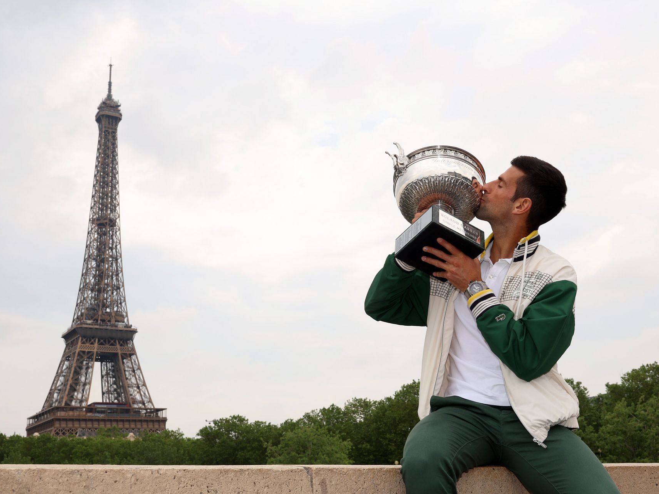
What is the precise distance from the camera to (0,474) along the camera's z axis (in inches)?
96.8

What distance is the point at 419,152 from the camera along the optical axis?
356 cm

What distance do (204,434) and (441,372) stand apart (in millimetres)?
41395

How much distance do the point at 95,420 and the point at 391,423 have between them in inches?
1057

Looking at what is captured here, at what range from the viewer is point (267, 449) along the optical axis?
132 feet

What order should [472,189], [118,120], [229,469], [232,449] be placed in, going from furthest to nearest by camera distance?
[118,120] → [232,449] → [472,189] → [229,469]

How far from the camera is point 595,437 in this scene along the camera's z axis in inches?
1239

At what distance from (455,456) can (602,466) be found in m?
0.70

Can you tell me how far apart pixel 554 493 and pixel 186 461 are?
45.0 meters

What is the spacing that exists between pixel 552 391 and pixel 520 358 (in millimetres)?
309

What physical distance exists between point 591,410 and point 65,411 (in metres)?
39.7

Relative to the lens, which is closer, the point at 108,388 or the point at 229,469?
the point at 229,469

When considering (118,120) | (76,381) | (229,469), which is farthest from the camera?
(118,120)

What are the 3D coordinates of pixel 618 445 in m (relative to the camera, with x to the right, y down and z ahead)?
(12.66, 8.71, 29.72)

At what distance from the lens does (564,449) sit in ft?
9.91

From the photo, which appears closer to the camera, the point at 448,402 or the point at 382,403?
the point at 448,402

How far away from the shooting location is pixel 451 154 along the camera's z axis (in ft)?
11.5

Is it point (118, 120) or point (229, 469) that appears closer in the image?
point (229, 469)

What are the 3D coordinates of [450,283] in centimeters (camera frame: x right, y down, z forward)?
(61, 18, 341)

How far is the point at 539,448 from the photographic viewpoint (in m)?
3.07

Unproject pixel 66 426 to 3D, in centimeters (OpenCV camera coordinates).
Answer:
(-2134, 1461, 5437)

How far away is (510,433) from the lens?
3.12 metres

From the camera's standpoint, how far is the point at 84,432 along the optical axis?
55.2 m
